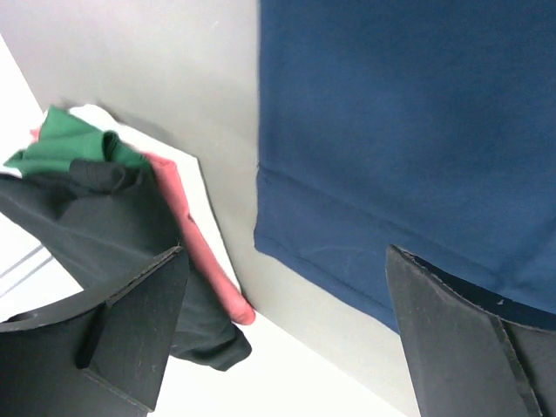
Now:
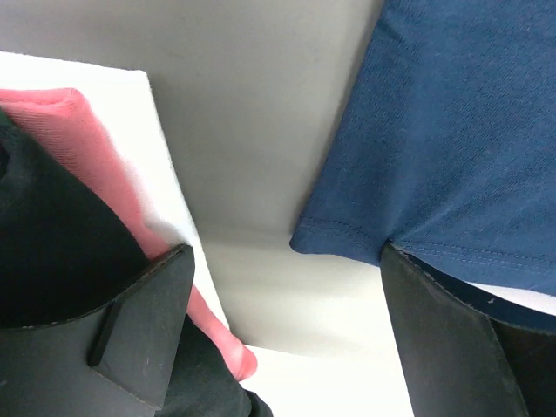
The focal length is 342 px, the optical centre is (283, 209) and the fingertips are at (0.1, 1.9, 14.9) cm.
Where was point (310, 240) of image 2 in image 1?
[261, 245]
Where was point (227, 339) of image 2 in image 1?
[232, 292]
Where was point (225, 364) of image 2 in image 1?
[225, 303]
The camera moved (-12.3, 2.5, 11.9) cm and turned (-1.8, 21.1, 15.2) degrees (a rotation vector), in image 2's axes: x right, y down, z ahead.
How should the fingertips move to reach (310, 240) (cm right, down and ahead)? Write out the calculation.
Match in image 1: (261, 245)
Lens distortion: small
Without the rotation = (261, 245) rotated by (1.8, -21.1, -15.2) degrees = (137, 260)
Parallax in x = 137 - 310 = -173 px
Pixels from centre = 137 - 283 = -146 px
Depth = (focal length * move right - pixels from centre * move ahead) / parallax = (342 * (-12.3) - (-146) * 11.9) / (-173) = (-4206.6 - (-1737.4)) / (-173) = -2469.2 / (-173) = 14.3 cm
Right of the camera = (x - centre x) * depth / focal length = (310 - 283) * 14.3 / 342 = 1.1 cm
Down from the camera = (y - centre y) * depth / focal length = (240 - 209) * 14.3 / 342 = 1.3 cm
Offset = (right, down, depth) - fingertips = (1.1, 1.3, 14.3) - (0.1, 1.9, 14.9) = (1.0, -0.6, -0.6) cm
Between the fingers? yes
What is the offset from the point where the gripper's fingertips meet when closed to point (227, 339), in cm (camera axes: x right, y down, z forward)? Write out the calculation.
Match in image 1: (232, 292)
Lens distortion: small
Without the rotation = (232, 292) rotated by (1.8, -21.1, -15.2) degrees = (118, 320)
Parallax in x = 118 - 227 = -109 px
Pixels from centre = 118 - 283 = -165 px
Depth = (focal length * move right - pixels from centre * move ahead) / parallax = (342 * (-12.3) - (-165) * 11.9) / (-109) = (-4206.6 - (-1963.5)) / (-109) = -2243.1 / (-109) = 20.6 cm
Right of the camera = (x - centre x) * depth / focal length = (227 - 283) * 20.6 / 342 = -3.4 cm
Down from the camera = (y - centre y) * depth / focal length = (339 - 209) * 20.6 / 342 = 7.8 cm
Offset = (right, down, depth) - fingertips = (-3.4, 7.8, 20.6) - (0.1, 1.9, 14.9) = (-3.5, 5.9, 5.7) cm
Between the fingers? no
